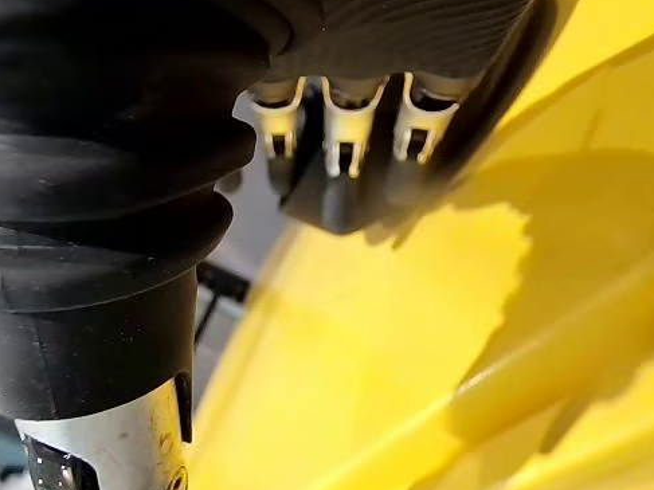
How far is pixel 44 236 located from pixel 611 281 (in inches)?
5.61

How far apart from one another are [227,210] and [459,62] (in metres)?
0.061

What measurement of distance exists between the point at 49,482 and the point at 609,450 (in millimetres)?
132

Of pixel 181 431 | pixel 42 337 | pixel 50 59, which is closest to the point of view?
pixel 50 59

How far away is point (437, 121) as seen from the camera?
0.411 ft

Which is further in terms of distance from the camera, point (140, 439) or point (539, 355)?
point (539, 355)

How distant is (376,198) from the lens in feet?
0.521

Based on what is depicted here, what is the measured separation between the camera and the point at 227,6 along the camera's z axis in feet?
0.170

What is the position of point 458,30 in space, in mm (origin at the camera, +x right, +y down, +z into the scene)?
(25, -42, 81)

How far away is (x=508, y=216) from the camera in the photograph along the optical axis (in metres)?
0.162

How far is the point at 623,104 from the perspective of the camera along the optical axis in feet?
0.479

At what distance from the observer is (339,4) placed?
0.222 ft

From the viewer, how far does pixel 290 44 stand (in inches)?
2.60

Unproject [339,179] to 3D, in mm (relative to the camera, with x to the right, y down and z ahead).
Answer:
(4, -25, 154)

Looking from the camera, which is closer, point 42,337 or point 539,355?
point 42,337

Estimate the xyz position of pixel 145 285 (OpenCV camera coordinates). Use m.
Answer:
(-0.029, 0.007, 0.063)

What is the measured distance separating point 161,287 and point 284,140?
0.277 ft

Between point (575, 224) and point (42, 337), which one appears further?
point (575, 224)

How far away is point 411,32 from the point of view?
0.079 metres

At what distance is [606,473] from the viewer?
0.114 metres

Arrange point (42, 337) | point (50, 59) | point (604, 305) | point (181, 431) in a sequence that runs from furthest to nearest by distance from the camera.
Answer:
point (604, 305), point (181, 431), point (42, 337), point (50, 59)

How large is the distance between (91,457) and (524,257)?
0.143 m
